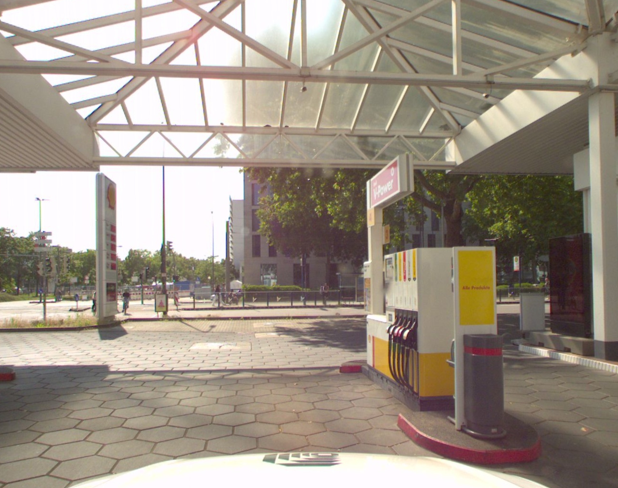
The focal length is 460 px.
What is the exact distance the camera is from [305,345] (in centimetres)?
1198

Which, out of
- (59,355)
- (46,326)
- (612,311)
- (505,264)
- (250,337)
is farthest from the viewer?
(505,264)

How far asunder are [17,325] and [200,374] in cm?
1163

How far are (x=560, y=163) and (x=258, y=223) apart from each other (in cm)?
5926

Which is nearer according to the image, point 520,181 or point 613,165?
point 613,165

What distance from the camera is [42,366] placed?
860cm

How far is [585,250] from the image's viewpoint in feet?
30.7

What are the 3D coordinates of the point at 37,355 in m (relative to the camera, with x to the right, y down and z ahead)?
(-6.15, 2.49, 10.11)

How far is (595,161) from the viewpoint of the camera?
28.8 ft

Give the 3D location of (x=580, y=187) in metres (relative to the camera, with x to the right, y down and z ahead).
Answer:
(5.82, -1.17, 10.32)

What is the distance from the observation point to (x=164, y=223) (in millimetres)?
23647

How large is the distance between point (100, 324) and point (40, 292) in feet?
147

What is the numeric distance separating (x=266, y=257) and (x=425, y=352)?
66022mm

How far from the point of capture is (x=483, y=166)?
556 inches

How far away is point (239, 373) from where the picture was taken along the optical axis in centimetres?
791

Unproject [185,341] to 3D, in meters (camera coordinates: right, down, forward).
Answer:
(-3.54, 2.75, 12.89)

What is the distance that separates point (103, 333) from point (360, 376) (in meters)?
10.4

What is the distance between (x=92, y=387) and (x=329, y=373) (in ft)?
12.5

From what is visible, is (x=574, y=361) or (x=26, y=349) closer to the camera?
(x=574, y=361)

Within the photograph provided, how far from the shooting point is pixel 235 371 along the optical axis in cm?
814

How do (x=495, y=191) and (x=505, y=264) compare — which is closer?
(x=495, y=191)

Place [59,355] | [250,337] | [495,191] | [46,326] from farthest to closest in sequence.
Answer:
1. [495,191]
2. [46,326]
3. [250,337]
4. [59,355]

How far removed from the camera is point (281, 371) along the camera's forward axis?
8.21 meters
